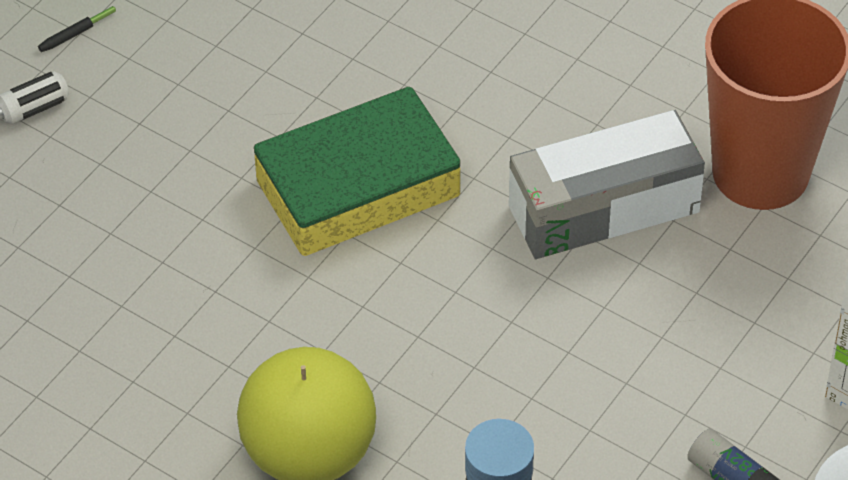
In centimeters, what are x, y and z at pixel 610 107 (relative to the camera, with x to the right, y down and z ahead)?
(11.0, -7.8, 160.4)

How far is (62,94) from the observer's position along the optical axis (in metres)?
1.598

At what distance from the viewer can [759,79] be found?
5.098 feet

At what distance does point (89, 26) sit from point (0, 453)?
0.309m

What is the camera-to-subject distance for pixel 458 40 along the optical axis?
1.639 m

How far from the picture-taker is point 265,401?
4.590 feet

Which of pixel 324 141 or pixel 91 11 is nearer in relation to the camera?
pixel 324 141

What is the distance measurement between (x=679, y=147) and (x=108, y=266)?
0.329m

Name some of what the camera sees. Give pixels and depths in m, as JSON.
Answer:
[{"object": "cup", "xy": [764, 128], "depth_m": 1.487}, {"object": "sponge", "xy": [357, 170], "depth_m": 1.534}]

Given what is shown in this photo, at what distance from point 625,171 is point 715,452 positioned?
178 millimetres

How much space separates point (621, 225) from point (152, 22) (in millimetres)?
324

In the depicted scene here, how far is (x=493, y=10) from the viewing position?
165.4 centimetres

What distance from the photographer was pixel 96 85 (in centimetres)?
161.9

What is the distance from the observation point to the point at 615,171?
151.4 centimetres

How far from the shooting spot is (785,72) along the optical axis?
1.547m

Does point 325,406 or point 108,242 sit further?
point 108,242

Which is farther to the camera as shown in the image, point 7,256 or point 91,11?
point 91,11

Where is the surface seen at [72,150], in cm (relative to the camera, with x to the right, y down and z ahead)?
(-20.6, -5.2, 158.7)
